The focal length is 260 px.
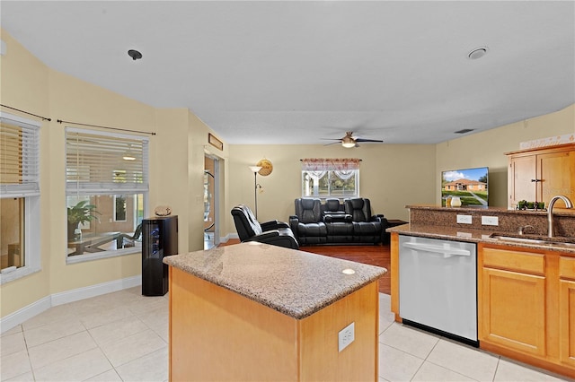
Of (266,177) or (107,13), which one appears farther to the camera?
(266,177)

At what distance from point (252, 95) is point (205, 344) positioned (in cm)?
284

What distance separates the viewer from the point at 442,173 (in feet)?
20.4

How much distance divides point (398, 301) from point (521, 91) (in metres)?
3.02

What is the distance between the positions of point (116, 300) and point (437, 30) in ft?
13.2

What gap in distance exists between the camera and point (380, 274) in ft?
3.61

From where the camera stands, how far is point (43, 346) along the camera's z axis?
2.03 metres

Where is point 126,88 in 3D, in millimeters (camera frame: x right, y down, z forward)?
(-1875, -1196, 3020)

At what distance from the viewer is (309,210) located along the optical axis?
614cm

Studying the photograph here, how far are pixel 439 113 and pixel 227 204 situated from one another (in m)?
4.78

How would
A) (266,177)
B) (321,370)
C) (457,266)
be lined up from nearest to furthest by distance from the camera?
(321,370)
(457,266)
(266,177)

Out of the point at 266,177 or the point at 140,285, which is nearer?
the point at 140,285

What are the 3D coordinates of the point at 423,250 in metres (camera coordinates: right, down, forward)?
(1.15, 0.50, 2.19)

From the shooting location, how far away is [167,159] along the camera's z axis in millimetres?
3578

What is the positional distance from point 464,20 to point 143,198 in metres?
3.85

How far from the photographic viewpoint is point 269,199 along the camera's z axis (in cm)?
670

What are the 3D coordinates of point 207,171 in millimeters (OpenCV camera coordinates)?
(-1849, -444, 5973)

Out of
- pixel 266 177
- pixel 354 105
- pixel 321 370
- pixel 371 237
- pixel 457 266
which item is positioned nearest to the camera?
pixel 321 370

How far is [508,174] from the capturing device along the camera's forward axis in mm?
4277

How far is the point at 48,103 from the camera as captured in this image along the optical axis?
271cm

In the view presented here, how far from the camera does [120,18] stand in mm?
1838

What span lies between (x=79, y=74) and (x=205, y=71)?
1.39 meters

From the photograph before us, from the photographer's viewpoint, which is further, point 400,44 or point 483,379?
point 400,44
